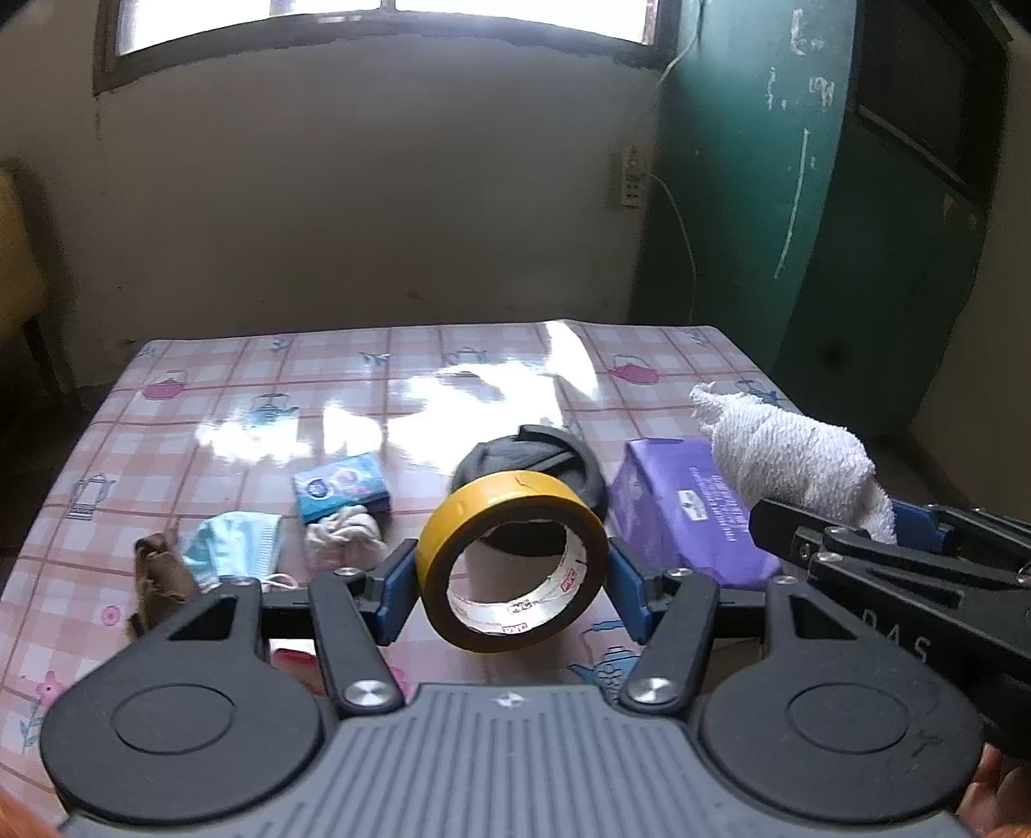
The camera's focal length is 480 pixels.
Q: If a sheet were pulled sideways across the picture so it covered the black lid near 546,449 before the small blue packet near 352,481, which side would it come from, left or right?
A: right
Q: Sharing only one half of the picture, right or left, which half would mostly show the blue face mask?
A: left
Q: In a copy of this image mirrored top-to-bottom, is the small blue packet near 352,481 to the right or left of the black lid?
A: left
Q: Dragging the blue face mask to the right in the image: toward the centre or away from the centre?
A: toward the centre
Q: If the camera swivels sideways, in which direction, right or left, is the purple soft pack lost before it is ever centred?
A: left
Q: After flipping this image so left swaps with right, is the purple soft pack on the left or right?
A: left
